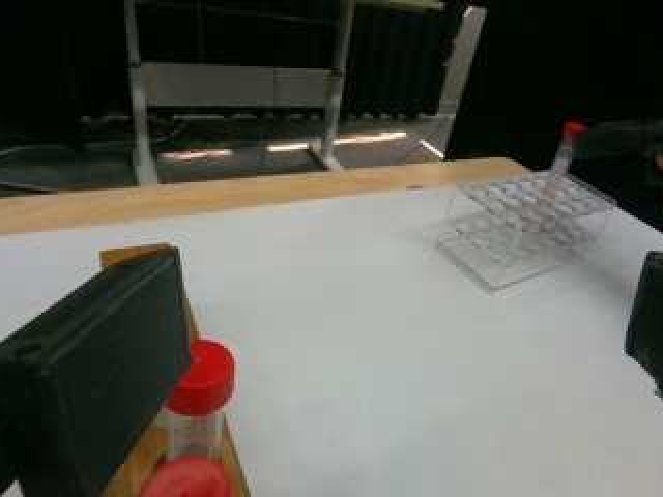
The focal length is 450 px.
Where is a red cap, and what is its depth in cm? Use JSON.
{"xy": [191, 471], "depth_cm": 15.1}
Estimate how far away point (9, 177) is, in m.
1.505
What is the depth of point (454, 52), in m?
2.667
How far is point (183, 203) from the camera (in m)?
0.470
